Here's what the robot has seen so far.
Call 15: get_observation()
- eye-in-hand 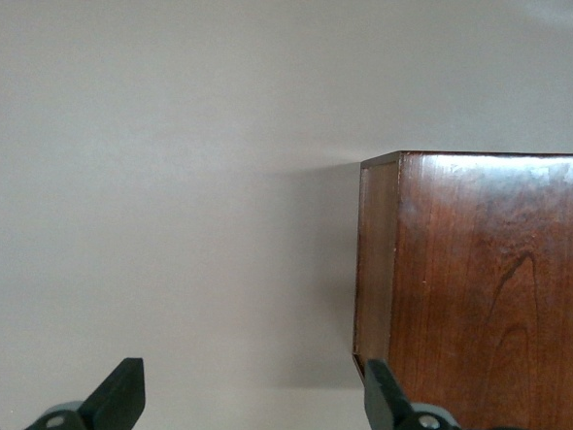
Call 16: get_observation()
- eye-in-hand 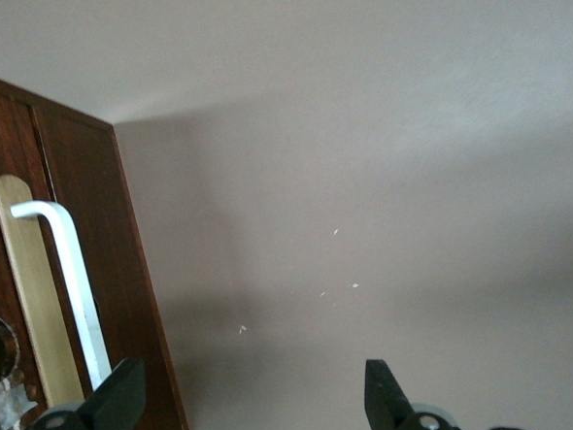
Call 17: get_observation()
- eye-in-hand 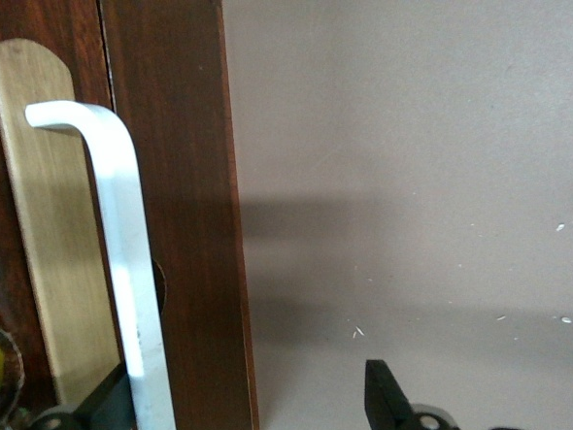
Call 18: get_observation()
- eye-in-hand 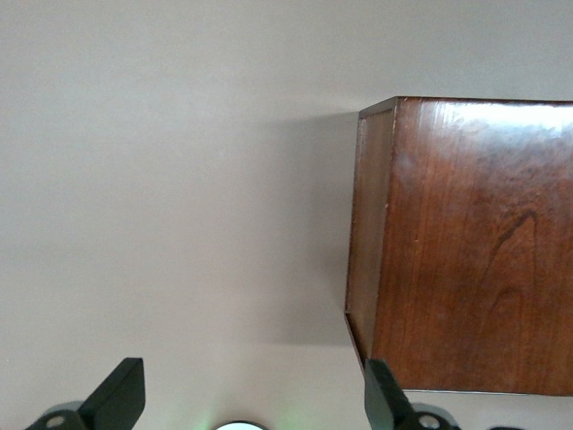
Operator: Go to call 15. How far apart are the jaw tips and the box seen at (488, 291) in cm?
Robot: 38.2 cm
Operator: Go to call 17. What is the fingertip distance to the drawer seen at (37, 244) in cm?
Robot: 10.1 cm
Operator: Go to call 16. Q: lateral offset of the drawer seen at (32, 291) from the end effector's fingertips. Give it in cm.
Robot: 14.5 cm to the left
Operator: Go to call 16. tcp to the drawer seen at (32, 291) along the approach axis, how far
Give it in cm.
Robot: 7.4 cm
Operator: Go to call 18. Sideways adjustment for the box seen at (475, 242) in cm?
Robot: 22.9 cm to the right
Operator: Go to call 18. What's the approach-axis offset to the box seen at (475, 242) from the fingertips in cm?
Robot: 25.5 cm
